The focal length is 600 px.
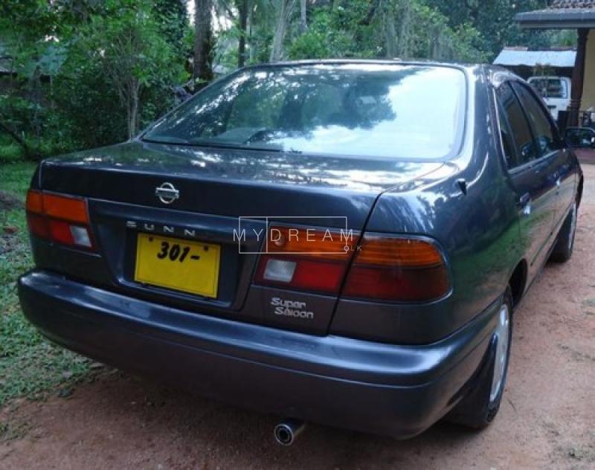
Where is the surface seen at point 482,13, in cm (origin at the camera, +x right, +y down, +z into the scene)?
(963, -1153, 3142)

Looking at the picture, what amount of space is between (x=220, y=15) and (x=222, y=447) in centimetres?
1252

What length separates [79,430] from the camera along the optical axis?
2568 mm

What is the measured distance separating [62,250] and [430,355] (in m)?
1.47

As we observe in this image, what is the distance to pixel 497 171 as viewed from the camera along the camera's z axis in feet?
8.14

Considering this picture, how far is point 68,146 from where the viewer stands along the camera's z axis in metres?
10.0

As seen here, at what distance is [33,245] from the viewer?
8.28 feet

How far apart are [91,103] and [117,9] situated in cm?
310

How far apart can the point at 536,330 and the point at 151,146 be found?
257 cm

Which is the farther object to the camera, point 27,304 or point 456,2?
point 456,2

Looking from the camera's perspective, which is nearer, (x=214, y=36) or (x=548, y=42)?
(x=214, y=36)

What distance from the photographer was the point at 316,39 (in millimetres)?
11680

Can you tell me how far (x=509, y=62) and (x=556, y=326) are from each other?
23618 millimetres

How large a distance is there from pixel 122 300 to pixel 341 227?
91 centimetres

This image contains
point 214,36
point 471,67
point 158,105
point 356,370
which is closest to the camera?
point 356,370

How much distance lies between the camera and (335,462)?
2387 millimetres

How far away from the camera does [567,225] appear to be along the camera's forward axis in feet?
16.2

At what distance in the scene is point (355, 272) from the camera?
1.88 metres

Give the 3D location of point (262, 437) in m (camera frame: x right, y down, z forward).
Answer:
(-0.15, 0.85, 2.54)

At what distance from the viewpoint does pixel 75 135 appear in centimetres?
948

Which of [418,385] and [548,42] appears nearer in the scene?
[418,385]

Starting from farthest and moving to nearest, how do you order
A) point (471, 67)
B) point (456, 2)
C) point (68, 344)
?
point (456, 2), point (471, 67), point (68, 344)

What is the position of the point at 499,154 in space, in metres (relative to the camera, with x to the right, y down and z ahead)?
(0.86, -0.34, 2.57)
